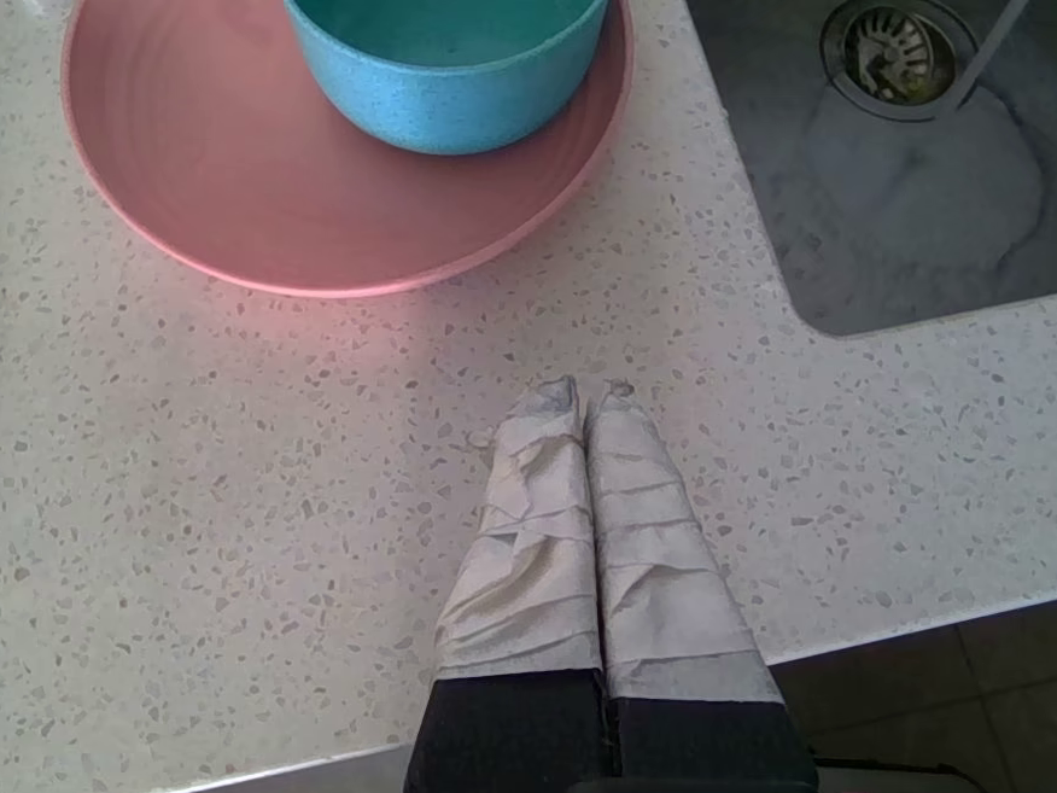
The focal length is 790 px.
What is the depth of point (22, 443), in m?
0.270
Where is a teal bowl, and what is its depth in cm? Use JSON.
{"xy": [449, 85], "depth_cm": 25.4}
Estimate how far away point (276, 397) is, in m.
0.276
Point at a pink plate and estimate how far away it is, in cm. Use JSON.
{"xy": [229, 156], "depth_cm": 29.2}
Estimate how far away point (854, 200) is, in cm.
30.4
